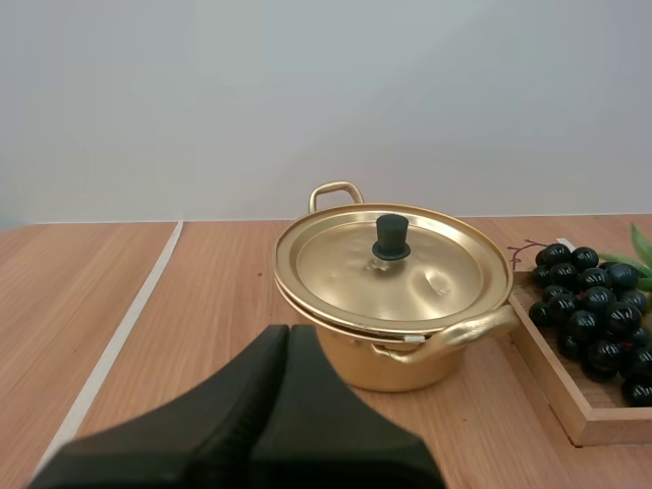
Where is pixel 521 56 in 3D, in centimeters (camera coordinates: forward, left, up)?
(41.2, -19.7, 19.6)

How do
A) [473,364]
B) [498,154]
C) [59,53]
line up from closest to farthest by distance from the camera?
1. [473,364]
2. [59,53]
3. [498,154]

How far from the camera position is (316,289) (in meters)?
0.260

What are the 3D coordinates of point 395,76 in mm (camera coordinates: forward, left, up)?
(415, -66, 175)

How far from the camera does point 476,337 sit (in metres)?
0.200

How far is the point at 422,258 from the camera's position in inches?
11.11

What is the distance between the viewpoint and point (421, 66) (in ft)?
1.349

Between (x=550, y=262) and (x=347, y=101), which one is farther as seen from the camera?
(x=347, y=101)

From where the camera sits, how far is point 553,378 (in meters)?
0.261

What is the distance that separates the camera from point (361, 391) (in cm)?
27.6

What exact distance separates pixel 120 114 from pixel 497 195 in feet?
1.459

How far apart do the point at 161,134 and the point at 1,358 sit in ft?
0.833

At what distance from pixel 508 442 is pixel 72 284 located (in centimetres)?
39.1

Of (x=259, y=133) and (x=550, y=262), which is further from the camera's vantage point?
(x=259, y=133)

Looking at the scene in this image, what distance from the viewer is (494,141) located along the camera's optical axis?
458mm

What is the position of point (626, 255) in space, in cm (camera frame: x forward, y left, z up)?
(43.1, -32.2, -1.3)

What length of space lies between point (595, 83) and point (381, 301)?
0.380 metres

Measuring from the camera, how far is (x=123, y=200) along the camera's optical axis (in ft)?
1.538

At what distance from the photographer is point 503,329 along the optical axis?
205mm

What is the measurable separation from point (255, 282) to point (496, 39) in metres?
0.347

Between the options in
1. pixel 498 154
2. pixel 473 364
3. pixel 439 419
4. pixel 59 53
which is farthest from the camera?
pixel 498 154

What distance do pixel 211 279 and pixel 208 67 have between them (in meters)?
0.215

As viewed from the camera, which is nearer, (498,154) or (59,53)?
(59,53)
